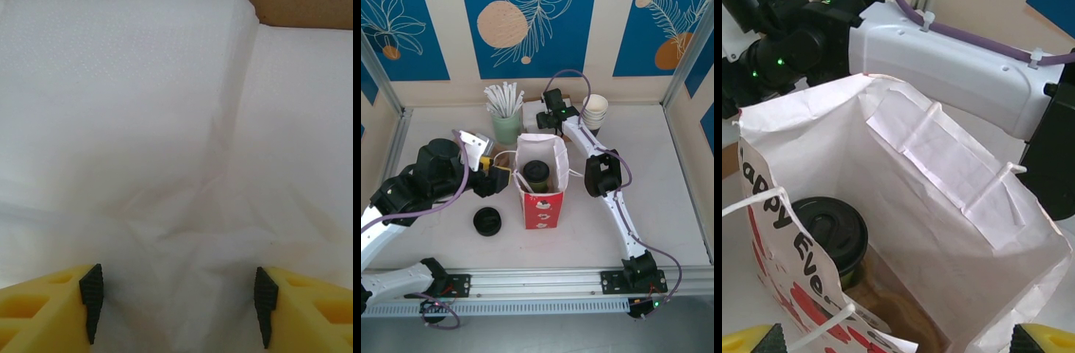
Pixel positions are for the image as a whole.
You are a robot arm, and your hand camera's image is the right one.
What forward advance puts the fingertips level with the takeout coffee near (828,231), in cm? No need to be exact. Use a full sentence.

Looking down the gripper's axis, the fingertips are behind the takeout coffee near (828,231) by 23 centimeters.

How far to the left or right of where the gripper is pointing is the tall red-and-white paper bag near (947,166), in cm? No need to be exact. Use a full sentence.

The left/right gap between the gripper fingers and the tall red-and-white paper bag near (947,166) measures 4 centimeters right.

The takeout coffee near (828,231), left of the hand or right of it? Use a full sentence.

The takeout coffee near (828,231) is positioned to the gripper's left.

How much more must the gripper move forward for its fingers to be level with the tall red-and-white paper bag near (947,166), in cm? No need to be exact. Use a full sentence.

The fingertips would draw even with the tall red-and-white paper bag near (947,166) after a forward move of 20 centimeters.

